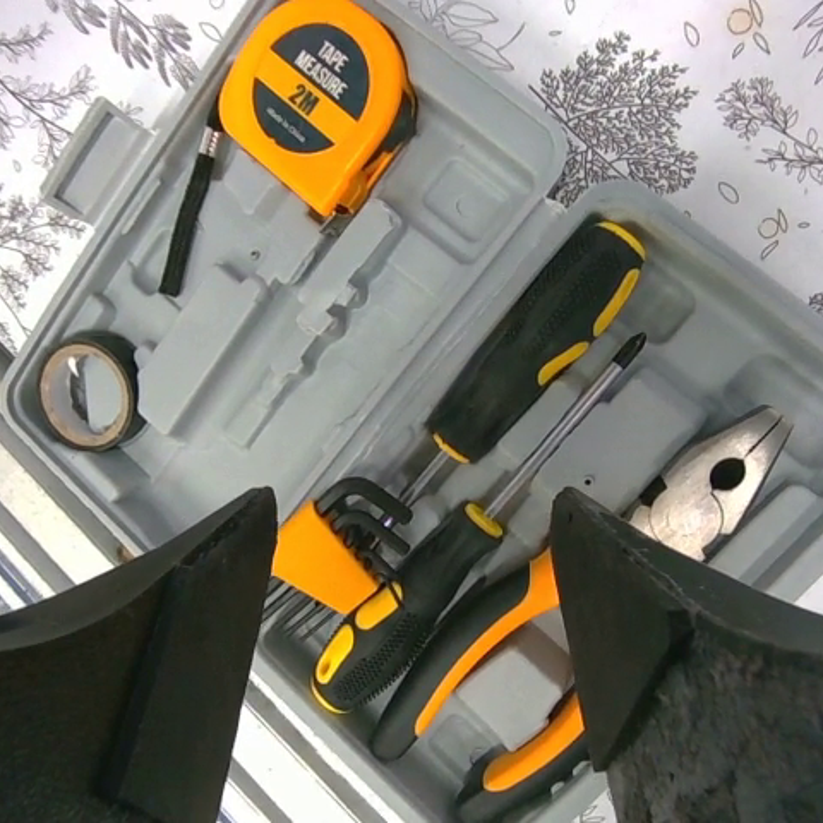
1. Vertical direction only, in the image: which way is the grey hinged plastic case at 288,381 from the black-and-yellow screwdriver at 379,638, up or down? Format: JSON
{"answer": "up"}
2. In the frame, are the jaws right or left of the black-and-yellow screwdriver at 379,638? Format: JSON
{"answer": "right"}
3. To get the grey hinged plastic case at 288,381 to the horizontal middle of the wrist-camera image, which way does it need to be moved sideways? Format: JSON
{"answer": "right"}
